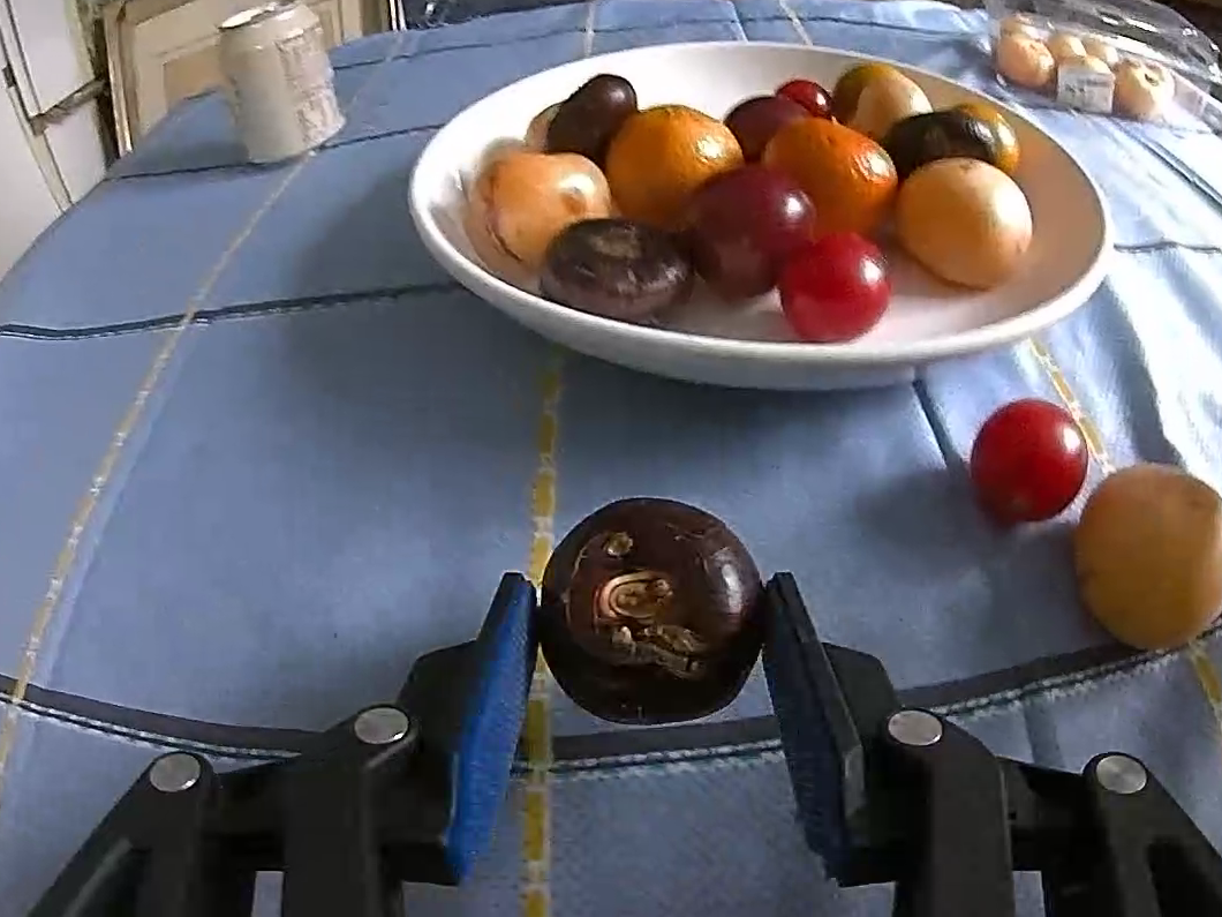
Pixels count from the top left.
Left or right: in which direction does the red fruit seen at column 1027, row 463 need to move to be horizontally centred, with the camera kept still? left
In the image, does the red fruit seen at column 1027, row 463 appear up or down from the dark brown fruit seen at column 649, row 629? up
To land on the red fruit seen at column 1027, row 463, should the dark purple round fruit seen at column 752, row 218 move up or down on screen? down
